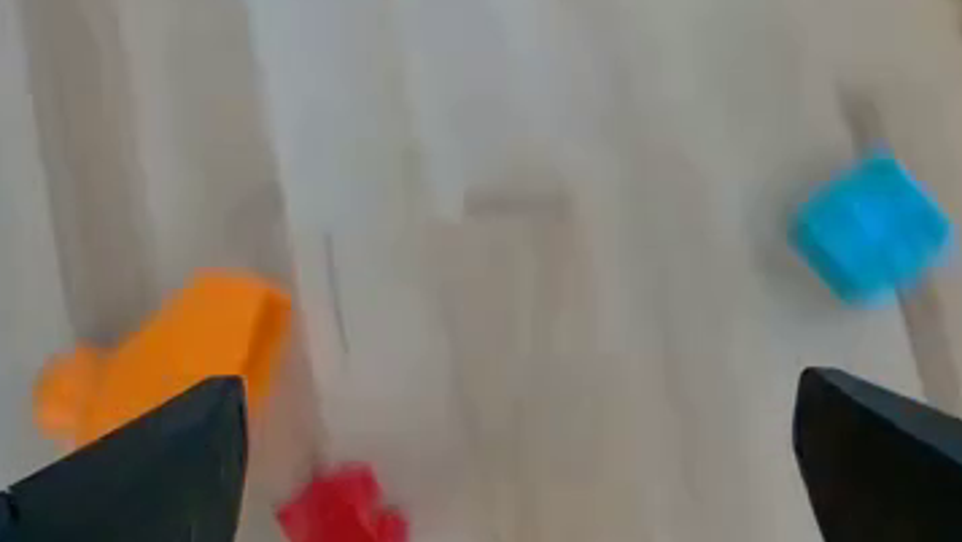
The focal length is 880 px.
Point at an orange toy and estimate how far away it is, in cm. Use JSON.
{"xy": [214, 333], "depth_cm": 24.4}
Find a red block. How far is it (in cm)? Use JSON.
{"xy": [346, 532], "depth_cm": 23.3}
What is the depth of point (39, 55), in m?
0.29
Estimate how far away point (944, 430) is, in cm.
8.6
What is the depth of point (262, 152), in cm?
28.4
